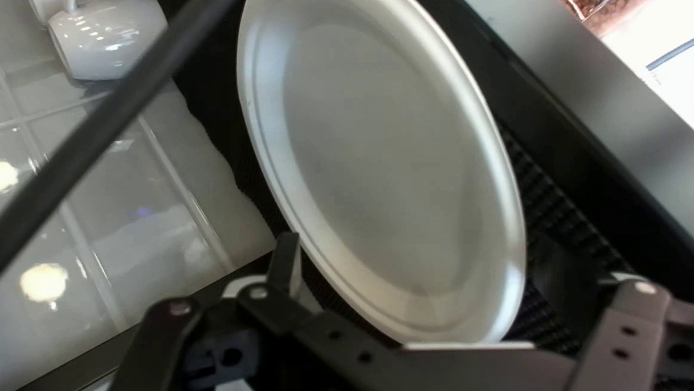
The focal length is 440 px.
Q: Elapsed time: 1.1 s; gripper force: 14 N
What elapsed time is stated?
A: 1.1 s
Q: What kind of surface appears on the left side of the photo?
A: A glossy, light-coloured tiled surface.
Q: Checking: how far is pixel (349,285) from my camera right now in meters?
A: 0.296
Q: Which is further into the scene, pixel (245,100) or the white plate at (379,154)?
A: pixel (245,100)
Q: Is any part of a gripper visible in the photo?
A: Yes, dark gripper parts are visible along the bottom edge.
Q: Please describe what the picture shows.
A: The picture shows a white oval dish on a dark textured surface, with black gripper parts in the foreground and a glossy tiled surface to the left.
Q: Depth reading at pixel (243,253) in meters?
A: 0.440
